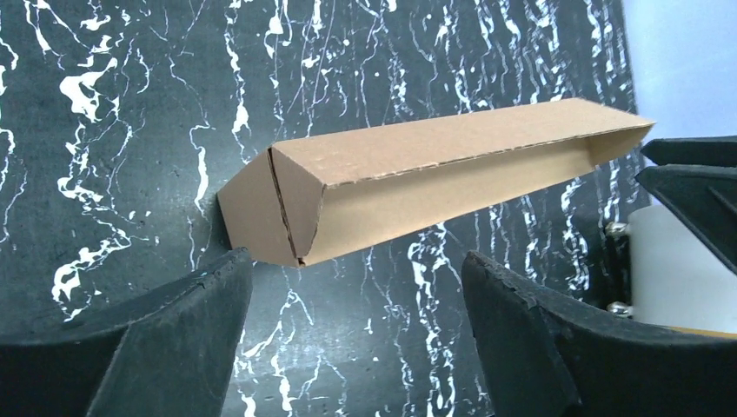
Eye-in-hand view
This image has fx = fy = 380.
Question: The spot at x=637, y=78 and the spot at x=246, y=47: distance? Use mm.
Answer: approx. 732 millimeters

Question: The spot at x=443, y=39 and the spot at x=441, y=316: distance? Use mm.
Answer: approx. 352 millimeters

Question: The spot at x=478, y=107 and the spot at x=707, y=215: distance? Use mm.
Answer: approx. 314 millimeters

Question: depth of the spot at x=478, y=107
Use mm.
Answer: approx. 504 millimeters

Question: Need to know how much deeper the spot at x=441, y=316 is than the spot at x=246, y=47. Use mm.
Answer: approx. 68 millimeters

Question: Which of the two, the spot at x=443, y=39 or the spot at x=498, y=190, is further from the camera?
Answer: the spot at x=443, y=39

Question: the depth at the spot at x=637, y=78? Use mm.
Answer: approx. 709 millimeters

